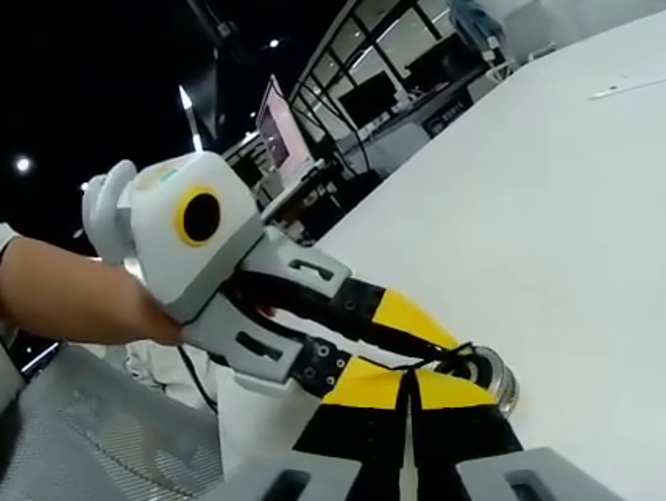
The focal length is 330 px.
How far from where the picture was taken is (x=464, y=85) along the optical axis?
6.161ft

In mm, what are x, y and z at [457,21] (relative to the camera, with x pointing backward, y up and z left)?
(-1764, 1585, -797)

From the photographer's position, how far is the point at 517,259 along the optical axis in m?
0.199

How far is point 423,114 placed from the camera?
1895mm

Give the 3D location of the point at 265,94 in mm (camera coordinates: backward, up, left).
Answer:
(-772, 390, 186)

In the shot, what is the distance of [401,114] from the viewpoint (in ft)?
6.980

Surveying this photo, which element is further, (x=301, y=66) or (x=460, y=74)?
(x=301, y=66)

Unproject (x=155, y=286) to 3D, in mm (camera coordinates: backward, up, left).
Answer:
(-140, -18, 84)

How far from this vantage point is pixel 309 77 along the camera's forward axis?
4477 mm

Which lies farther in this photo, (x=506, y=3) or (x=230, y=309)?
(x=506, y=3)

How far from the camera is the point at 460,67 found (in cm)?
202.9

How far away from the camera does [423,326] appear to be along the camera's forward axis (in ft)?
0.495

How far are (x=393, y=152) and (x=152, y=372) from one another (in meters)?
2.003

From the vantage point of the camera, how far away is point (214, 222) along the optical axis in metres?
0.155

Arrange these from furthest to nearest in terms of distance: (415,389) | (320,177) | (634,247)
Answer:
(320,177)
(634,247)
(415,389)

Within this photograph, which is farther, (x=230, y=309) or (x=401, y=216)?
(x=401, y=216)

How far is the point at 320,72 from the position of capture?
4.414 meters

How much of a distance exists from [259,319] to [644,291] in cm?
19.1

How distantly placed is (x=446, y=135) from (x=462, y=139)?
118mm

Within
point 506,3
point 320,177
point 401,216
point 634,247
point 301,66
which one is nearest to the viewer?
point 634,247

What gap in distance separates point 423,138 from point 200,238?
206.4cm

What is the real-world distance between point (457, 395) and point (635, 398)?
7.6 cm

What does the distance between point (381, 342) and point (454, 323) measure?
0.064 m
